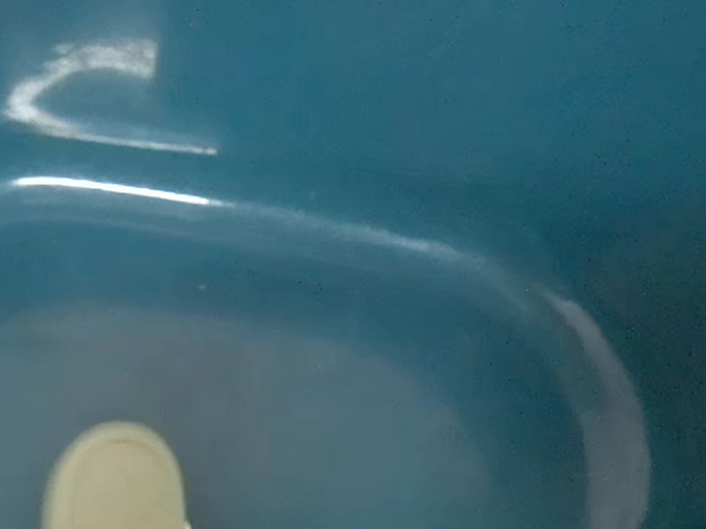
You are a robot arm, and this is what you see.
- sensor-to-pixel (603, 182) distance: 12.1 cm
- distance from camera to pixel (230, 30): 10.7 cm
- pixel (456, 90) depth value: 11.5 cm
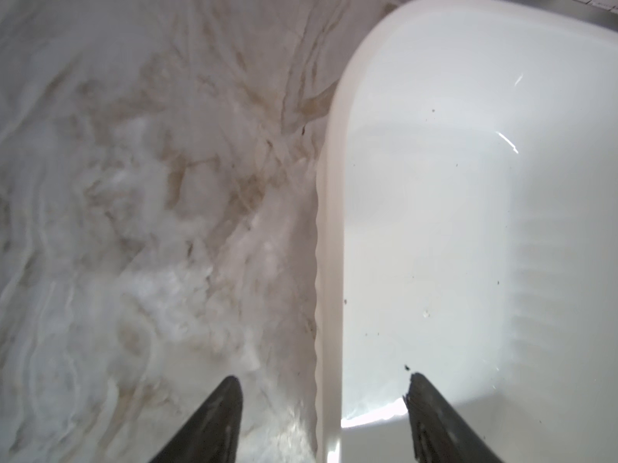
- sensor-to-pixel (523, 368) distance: 17.0 cm
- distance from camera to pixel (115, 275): 12.8 cm
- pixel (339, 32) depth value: 13.9 cm
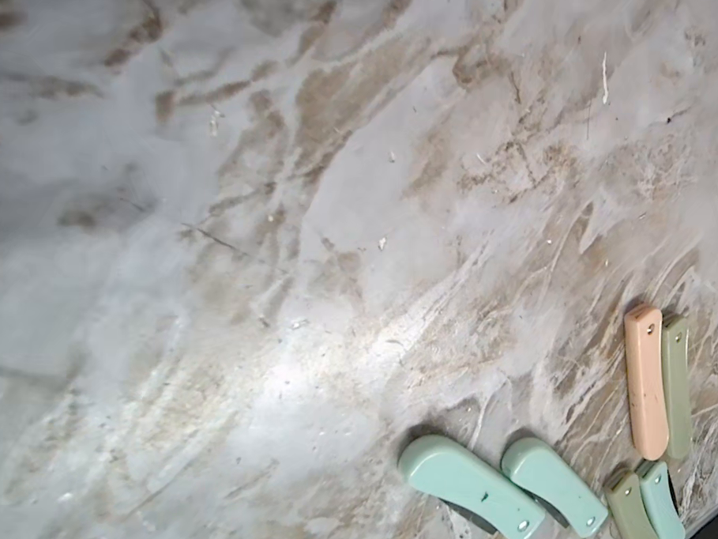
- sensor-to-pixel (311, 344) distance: 18.3 cm
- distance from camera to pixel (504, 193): 19.4 cm
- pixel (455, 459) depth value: 21.0 cm
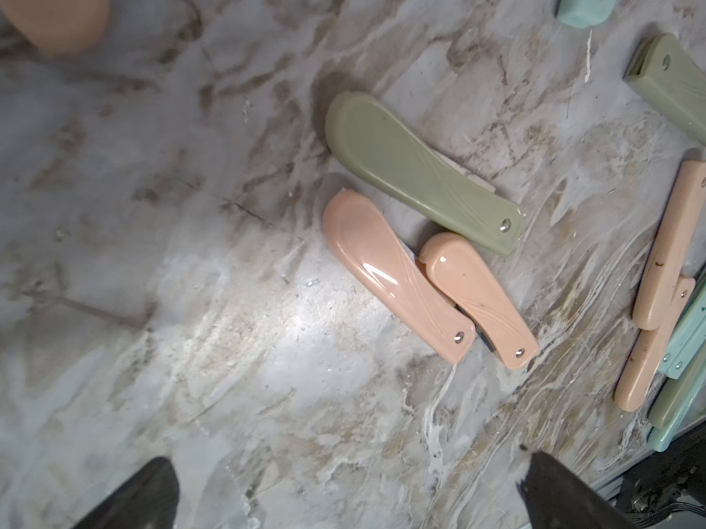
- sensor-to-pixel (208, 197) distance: 11.3 cm
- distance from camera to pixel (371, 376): 16.6 cm
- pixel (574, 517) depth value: 7.3 cm
